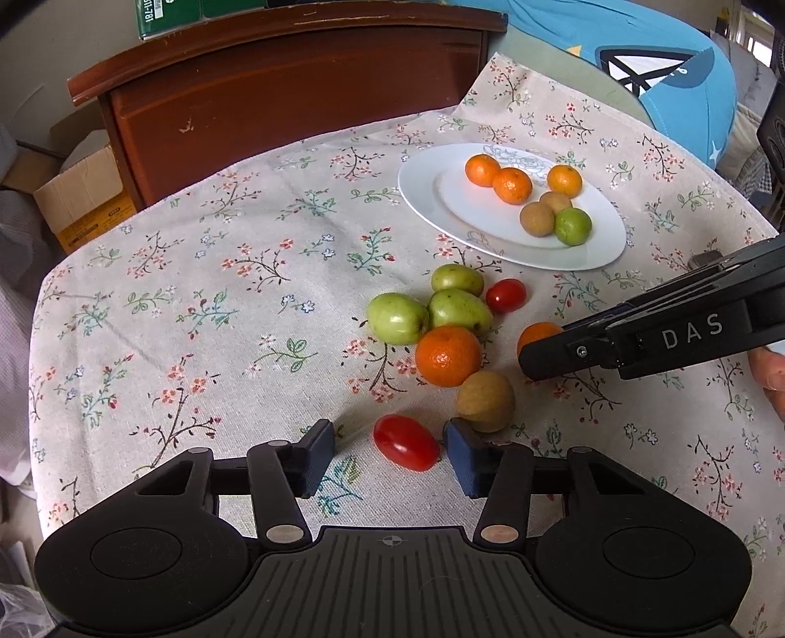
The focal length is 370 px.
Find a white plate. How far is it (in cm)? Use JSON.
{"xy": [470, 213], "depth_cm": 27.6}
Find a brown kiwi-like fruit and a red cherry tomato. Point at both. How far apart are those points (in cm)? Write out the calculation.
Brown kiwi-like fruit: pixel (538, 220), depth ≈ 24.7 cm
Red cherry tomato: pixel (505, 295), depth ≈ 20.9 cm
Gap across the image ≈ 7.4 cm
Depth gap = 24.7 − 20.9 = 3.8 cm
Distance = √(gap across the image² + depth gap²) = √(7.4² + 3.8²) = 8.3 cm
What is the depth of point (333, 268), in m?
0.234
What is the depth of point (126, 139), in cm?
23.0
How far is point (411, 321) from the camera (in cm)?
18.4
